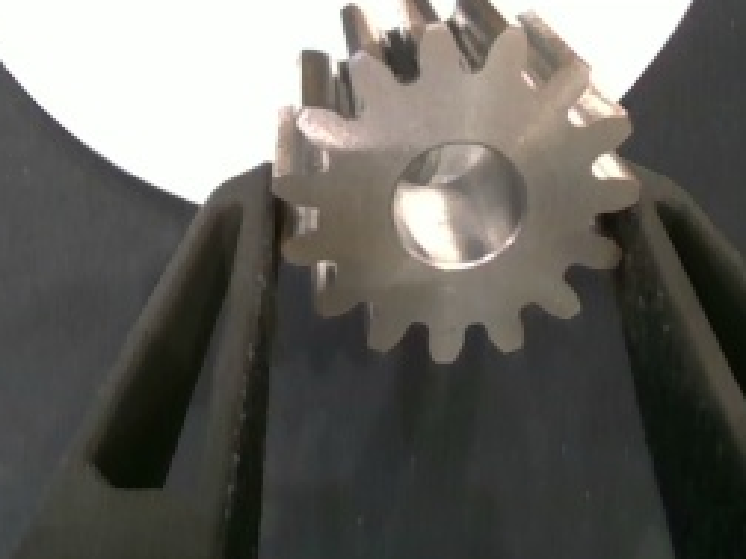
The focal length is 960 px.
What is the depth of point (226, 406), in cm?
8.2
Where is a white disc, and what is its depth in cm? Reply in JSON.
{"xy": [149, 28], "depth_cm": 16.3}
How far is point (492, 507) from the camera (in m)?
0.188
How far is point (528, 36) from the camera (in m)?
0.107
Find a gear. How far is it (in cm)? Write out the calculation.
Pixel: (451, 173)
Edge pixels: (399, 338), (506, 18)
Size in pixels = √((506 − 399)² + (338 − 18)²) = 337 px
Actual size ≈ 3.9 cm
Depth = focal length × actual size ÷ size in pixels = 960 × 3.9 ÷ 337 = 11.1 cm
